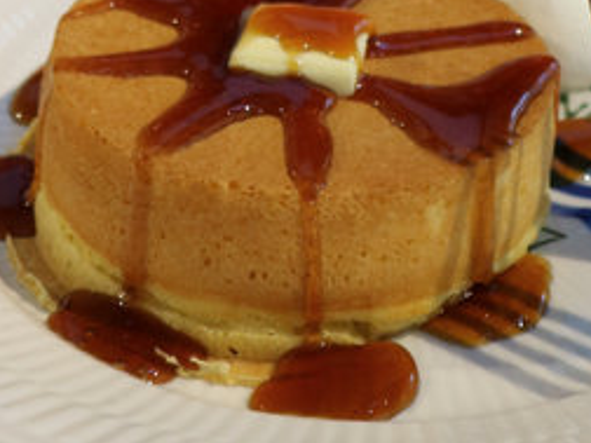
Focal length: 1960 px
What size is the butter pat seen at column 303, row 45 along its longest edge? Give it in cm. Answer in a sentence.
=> Judging from the image, the butter pat seen at column 303, row 45 is about 2.6cm long.
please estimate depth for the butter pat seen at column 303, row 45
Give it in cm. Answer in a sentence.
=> The depth of the butter pat seen at column 303, row 45 is 40.3cm.
